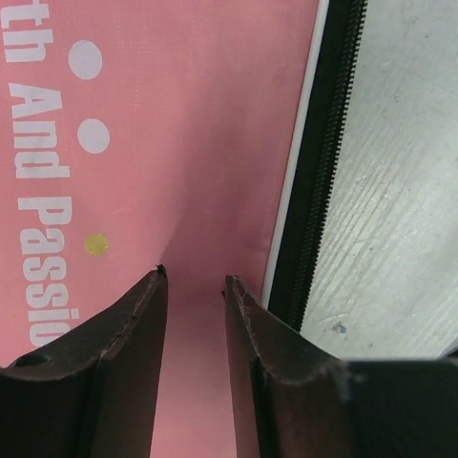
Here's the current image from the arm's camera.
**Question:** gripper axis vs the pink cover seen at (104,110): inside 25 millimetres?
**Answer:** No.

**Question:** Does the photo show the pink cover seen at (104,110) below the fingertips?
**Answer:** No.

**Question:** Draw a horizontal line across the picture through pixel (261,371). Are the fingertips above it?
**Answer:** Yes.

